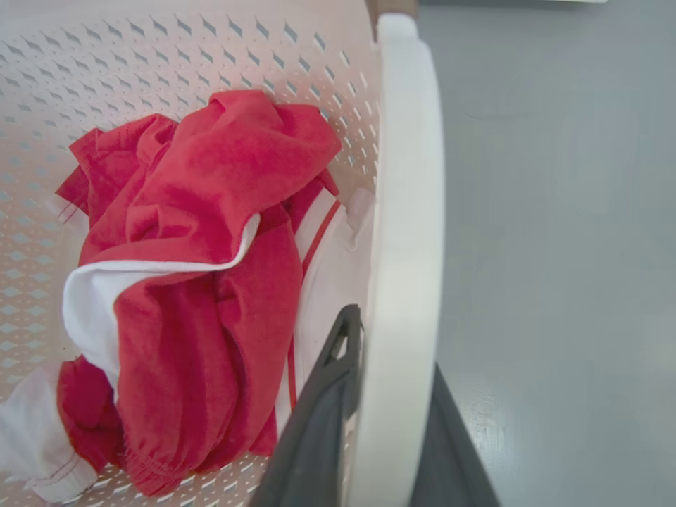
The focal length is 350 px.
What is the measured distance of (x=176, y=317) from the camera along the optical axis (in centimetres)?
13.7

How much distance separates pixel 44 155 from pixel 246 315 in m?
0.184

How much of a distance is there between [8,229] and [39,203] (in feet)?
0.076

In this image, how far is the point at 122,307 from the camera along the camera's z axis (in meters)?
0.127

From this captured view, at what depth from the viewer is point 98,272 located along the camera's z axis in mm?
129

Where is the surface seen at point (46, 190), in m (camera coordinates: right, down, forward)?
(-0.187, -0.041, 0.233)

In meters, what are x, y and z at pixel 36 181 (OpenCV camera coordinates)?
(-0.189, -0.045, 0.226)

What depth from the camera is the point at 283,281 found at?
0.151 meters

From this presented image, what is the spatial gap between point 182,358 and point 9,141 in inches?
7.00

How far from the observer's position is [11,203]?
221 mm

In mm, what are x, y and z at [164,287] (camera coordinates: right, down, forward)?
(-64, 13, 133)

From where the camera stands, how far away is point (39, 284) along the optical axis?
0.237 m

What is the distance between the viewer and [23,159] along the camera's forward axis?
0.215 metres

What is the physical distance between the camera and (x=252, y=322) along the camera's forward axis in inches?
5.67

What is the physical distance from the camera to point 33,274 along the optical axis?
23.5 cm
